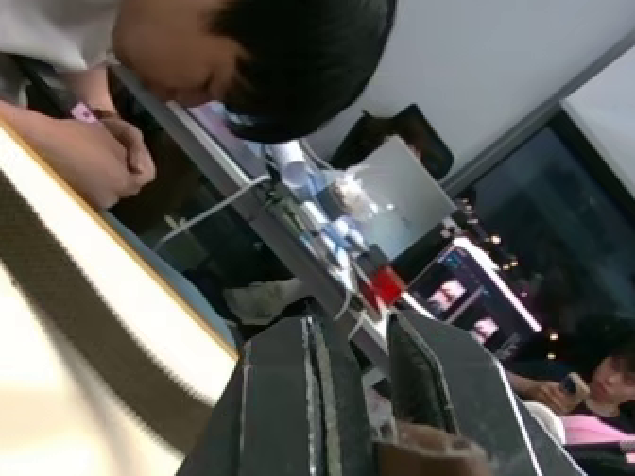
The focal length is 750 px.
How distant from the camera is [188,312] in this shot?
58.1 cm

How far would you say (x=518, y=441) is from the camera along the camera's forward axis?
0.217 feet

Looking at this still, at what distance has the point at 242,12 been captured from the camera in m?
0.711

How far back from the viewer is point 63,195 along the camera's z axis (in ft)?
1.766

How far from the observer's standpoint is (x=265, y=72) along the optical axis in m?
0.734

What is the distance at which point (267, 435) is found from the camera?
0.212 ft

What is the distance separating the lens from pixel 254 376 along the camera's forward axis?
73 millimetres

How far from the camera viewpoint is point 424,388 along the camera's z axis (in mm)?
74

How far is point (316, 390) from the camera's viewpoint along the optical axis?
0.237 ft
